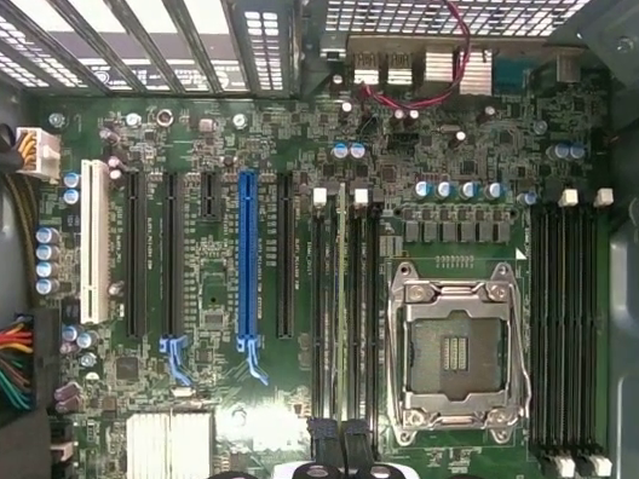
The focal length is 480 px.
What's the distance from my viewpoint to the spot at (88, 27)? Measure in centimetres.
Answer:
The camera is 19.0 centimetres from the spot at (88, 27).
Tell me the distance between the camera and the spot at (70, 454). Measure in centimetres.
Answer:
Approximately 25.7 centimetres.
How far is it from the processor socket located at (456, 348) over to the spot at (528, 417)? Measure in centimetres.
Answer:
5.9 centimetres or so.
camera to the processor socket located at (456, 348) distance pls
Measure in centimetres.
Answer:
I'd say 26.8 centimetres.
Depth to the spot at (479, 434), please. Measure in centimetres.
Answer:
The spot at (479, 434) sits about 27.0 centimetres away.
